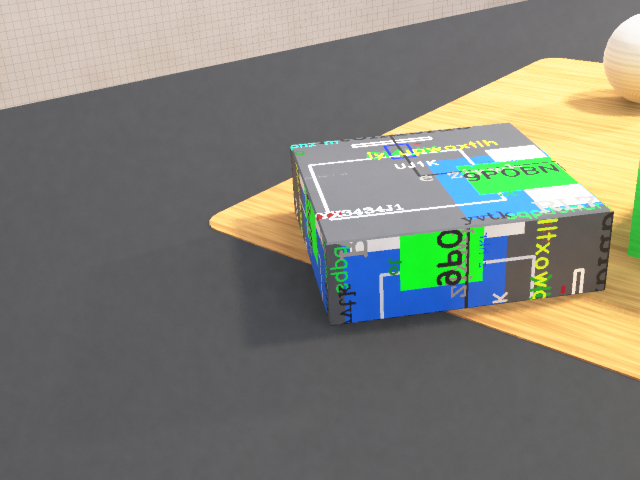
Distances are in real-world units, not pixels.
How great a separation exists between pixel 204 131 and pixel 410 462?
0.388 metres

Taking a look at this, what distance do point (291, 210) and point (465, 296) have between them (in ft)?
0.471

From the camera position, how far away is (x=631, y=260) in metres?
0.400

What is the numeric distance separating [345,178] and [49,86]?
8.317 feet

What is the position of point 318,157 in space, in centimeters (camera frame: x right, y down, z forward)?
(-0.1, -4.4, 43.5)

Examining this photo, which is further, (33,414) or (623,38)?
(623,38)

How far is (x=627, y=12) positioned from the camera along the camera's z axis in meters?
0.909

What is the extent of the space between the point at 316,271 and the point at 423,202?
6.1 centimetres

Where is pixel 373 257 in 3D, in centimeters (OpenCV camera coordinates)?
(2.3, 0.7, 34.9)

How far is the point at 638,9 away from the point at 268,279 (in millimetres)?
699

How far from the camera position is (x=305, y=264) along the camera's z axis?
41.7 cm

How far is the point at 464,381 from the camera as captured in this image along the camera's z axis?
0.322 m

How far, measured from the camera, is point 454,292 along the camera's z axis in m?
0.363

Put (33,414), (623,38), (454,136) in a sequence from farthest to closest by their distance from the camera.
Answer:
(623,38) > (454,136) > (33,414)

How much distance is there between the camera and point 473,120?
60.3cm

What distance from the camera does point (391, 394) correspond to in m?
0.317

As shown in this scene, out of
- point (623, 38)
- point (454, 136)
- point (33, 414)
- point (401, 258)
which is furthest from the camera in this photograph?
point (623, 38)

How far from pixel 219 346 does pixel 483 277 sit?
11.9cm

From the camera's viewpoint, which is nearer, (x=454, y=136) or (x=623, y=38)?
(x=454, y=136)

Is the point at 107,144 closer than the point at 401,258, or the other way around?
the point at 401,258

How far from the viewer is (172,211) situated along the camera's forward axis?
48.6 centimetres

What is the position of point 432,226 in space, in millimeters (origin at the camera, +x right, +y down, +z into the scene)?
(48, -6, 352)

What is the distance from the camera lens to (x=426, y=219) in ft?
1.177
